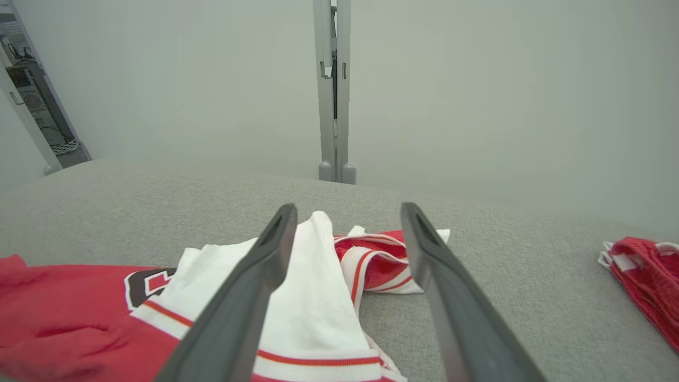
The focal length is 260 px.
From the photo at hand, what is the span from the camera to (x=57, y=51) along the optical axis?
0.772 m

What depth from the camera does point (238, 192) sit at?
382 mm

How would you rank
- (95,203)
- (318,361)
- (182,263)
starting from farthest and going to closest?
(95,203) > (182,263) > (318,361)

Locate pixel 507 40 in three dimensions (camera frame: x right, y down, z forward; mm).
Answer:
(336, -296, 511)

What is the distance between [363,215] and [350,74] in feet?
1.371

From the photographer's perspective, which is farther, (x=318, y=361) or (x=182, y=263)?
(x=182, y=263)

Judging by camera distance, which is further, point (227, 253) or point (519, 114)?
point (519, 114)

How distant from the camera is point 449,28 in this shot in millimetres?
526

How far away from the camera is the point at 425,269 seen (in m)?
0.082

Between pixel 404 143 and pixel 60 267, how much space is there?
63.9 cm

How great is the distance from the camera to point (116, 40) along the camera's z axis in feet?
2.333

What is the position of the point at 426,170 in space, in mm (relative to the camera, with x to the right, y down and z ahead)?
(230, -50, 689)

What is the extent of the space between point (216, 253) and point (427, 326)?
6.93 inches

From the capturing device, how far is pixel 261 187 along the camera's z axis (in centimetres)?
39.4

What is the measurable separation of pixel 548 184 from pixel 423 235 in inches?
28.56

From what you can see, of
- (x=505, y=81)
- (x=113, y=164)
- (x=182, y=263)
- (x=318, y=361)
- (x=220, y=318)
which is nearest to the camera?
(x=220, y=318)

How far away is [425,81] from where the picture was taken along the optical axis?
58.6 cm

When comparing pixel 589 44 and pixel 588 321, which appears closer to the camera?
pixel 588 321

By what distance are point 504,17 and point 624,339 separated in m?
0.550

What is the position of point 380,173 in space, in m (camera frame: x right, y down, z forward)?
(0.117, -0.043, 0.731)

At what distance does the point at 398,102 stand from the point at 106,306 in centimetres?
61.1

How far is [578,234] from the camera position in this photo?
30.9 cm

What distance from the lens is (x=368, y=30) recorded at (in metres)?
0.565
